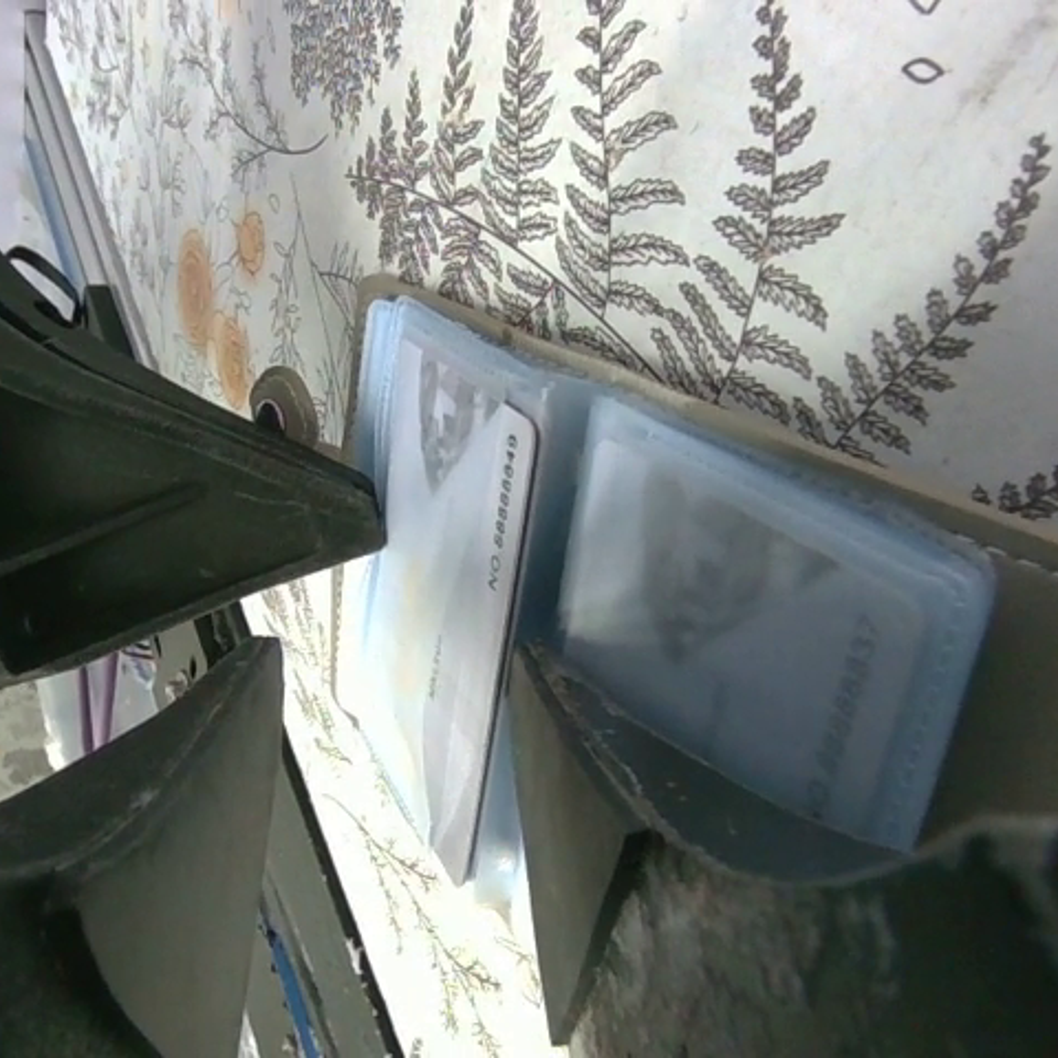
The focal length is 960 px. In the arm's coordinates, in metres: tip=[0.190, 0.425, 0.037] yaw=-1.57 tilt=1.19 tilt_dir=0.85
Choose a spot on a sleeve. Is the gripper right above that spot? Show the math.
Sleeve: at (448, 596)
Spot straight below the gripper: (479, 641)
Offset right in the image ~ -0.011 m
Offset up in the image ~ 0.004 m
Image right, in the arm's axes = (cos(yaw), sin(yaw)) = (cos(-1.57), sin(-1.57)) = (0.001, -1.000)
Image up, in the arm's axes = (-sin(yaw), cos(yaw)) = (1.000, 0.001)
Move = offset right * image right + offset up * image up = -0.011 * (0.001, -1.000) + 0.004 * (1.000, 0.001) = (0.004, 0.011) m
Target = tip + move = (0.190, 0.425) + (0.004, 0.011) = (0.194, 0.436) m
Length of the move = sqrt(0.004**2 + 0.011**2) = 0.012 m
Lined up (within 0.02 m)? 0.012 < 0.02, so yes
